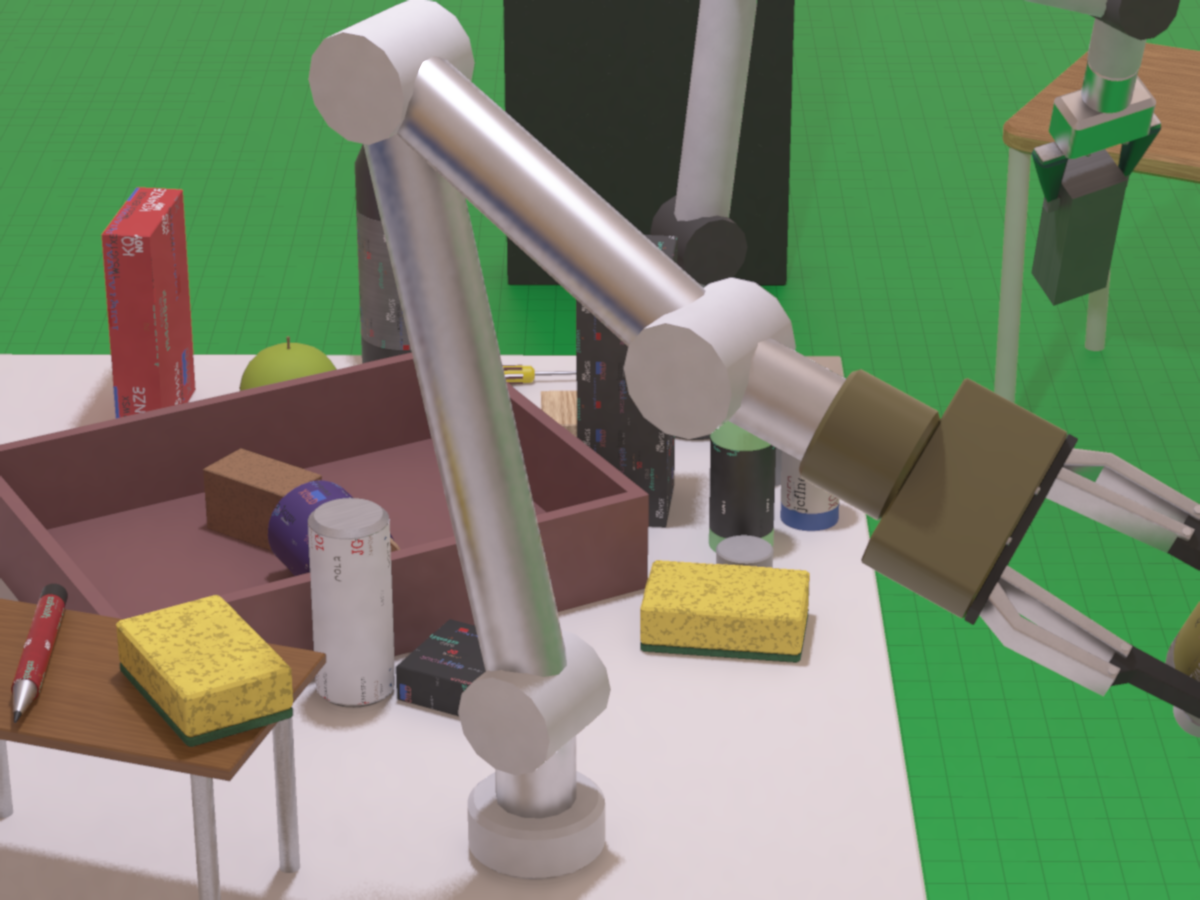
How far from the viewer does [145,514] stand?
2280 mm

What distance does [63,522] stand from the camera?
2262 millimetres

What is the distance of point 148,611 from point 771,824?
50.2 centimetres

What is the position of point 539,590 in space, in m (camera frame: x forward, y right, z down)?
(1.801, -0.036, 0.083)

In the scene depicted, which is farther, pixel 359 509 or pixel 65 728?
pixel 359 509

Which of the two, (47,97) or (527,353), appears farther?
(47,97)

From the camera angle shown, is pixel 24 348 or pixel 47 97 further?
pixel 47 97

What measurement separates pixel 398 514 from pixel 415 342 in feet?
1.773

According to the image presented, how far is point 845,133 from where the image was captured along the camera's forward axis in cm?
519.6

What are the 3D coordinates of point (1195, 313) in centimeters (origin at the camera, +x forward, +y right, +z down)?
(450.9, 88.0, -20.2)

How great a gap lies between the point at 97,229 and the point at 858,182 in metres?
1.232

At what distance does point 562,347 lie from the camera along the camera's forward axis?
14.436 ft

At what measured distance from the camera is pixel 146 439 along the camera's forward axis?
2269mm

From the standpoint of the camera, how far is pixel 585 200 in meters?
1.640

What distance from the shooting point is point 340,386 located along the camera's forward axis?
2.335 metres

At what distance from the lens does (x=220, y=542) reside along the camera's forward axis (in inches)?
88.18

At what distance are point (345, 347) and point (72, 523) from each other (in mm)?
2144
